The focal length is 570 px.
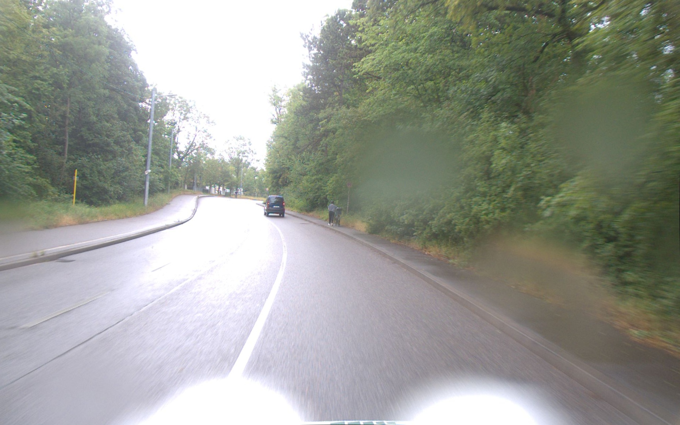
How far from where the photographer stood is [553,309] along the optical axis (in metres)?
8.13

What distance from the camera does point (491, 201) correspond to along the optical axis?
1325 centimetres

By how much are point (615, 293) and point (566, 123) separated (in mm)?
5895

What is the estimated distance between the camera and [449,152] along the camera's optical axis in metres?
16.2

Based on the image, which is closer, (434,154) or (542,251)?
(542,251)

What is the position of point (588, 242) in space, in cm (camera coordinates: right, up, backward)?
(416, -54, -979)

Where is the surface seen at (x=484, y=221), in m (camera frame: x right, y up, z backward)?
(3.23, -0.29, -13.31)

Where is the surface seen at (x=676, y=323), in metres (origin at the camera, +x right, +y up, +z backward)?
(3.73, -1.23, -6.45)

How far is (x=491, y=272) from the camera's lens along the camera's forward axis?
40.5 feet

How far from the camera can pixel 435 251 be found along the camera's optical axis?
58.2ft

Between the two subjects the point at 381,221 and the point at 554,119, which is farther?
the point at 381,221

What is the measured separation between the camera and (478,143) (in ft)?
51.0

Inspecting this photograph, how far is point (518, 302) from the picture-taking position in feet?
28.2

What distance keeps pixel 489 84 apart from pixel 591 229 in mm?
7294

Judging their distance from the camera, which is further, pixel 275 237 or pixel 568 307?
pixel 275 237

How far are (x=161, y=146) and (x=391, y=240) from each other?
171 ft

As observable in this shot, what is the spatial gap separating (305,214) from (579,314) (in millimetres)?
46183

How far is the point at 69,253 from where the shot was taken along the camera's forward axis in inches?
620

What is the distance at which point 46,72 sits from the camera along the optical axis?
95.2ft

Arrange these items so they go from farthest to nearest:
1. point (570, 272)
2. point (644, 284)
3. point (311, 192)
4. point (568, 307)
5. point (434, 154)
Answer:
point (311, 192)
point (434, 154)
point (570, 272)
point (644, 284)
point (568, 307)

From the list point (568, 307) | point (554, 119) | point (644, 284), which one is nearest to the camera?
point (568, 307)

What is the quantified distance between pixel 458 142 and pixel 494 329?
30.5ft

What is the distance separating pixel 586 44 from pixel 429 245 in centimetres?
1243
